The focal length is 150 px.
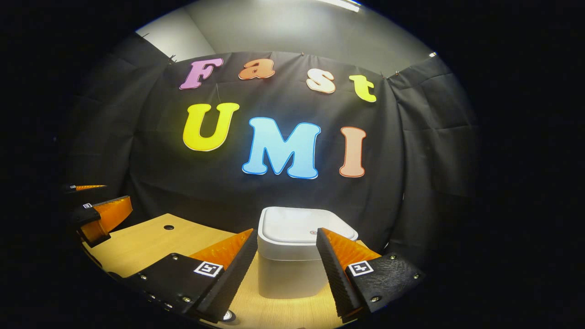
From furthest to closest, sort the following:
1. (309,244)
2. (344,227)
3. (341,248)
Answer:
(344,227)
(309,244)
(341,248)

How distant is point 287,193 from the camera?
0.66m

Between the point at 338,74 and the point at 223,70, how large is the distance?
2.440 feet

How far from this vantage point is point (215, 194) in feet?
2.02

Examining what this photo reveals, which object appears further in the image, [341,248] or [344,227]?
[344,227]

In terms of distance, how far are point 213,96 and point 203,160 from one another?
0.39m

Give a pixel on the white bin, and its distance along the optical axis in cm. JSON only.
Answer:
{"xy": [292, 269], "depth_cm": 21.4}

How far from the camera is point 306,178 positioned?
667 mm

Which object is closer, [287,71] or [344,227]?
[344,227]

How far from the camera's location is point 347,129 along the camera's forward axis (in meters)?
0.71

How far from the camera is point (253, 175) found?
63.9 cm

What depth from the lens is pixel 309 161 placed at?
67.1cm

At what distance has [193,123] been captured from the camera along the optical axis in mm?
592

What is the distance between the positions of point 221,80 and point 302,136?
23.35 inches

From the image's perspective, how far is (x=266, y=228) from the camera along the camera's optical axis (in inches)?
9.69

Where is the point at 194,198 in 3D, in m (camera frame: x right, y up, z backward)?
(-0.469, -0.168, -0.604)

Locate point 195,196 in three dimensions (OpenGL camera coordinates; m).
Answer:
(-0.459, -0.159, -0.604)

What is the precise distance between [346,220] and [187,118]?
104.6cm
